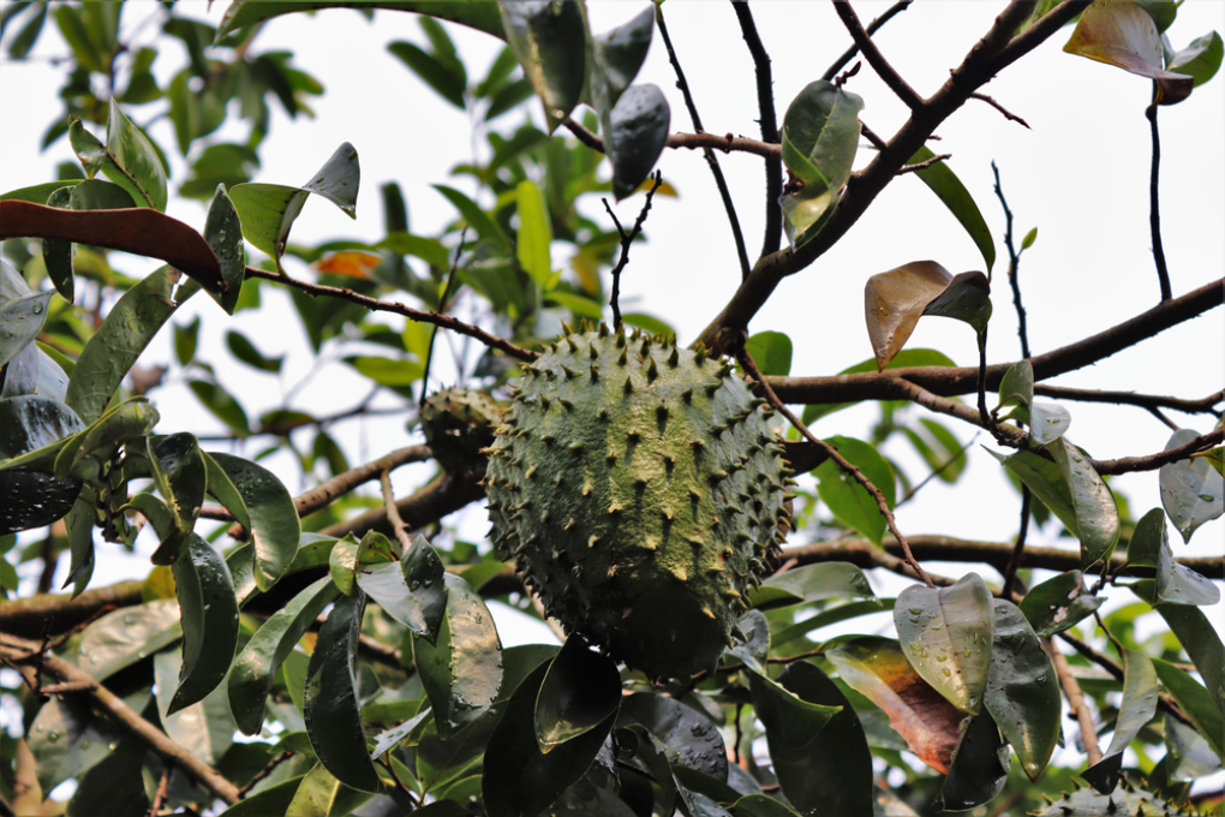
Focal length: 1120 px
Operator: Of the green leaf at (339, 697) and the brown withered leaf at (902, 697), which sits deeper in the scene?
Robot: brown withered leaf
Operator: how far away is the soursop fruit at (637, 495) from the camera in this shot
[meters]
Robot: 0.543
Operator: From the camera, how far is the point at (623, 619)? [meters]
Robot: 0.536
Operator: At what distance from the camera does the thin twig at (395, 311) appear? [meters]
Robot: 0.661
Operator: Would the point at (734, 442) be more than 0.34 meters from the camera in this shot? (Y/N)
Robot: Y
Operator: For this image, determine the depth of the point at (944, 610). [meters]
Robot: 0.558
